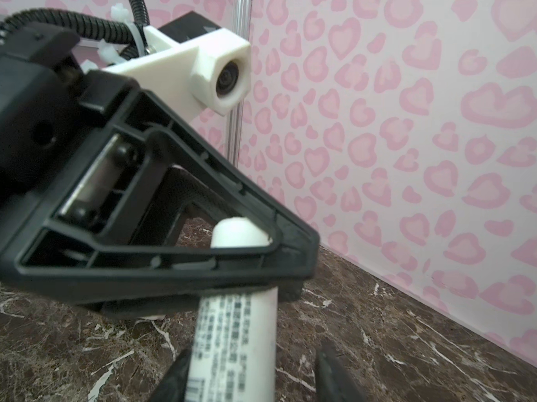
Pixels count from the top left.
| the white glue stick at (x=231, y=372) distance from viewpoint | 7.2 centimetres |
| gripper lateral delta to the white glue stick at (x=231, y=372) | Left: 0.5 centimetres |
